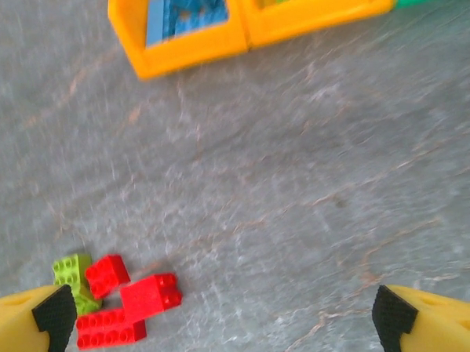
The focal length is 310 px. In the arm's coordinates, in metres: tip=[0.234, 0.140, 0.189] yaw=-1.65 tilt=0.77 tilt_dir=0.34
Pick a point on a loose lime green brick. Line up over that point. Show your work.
Loose lime green brick: pixel (74, 276)
Going straight down, the gripper lands at: (301, 273)
Gap right in the picture: about -0.218 m
Gap up in the picture: about -0.005 m
Picture right, in the arm's axes = (cos(yaw), sin(yaw)) = (cos(-1.65), sin(-1.65)) = (-0.079, -0.997)
Picture up, in the arm's axes = (-sin(yaw), cos(yaw)) = (0.997, -0.079)
Move = gap right * picture right + gap up * picture up = -0.218 * (-0.079, -0.997) + (-0.005) * (0.997, -0.079) = (0.012, 0.218) m
Goal = tip + move = (0.234, 0.140) + (0.012, 0.218) = (0.246, 0.358) m
Distance to move = sqrt(0.012^2 + 0.218^2) = 0.218 m
Lined up before the move (within 0.02 m)? 0.218 >= 0.02, so no
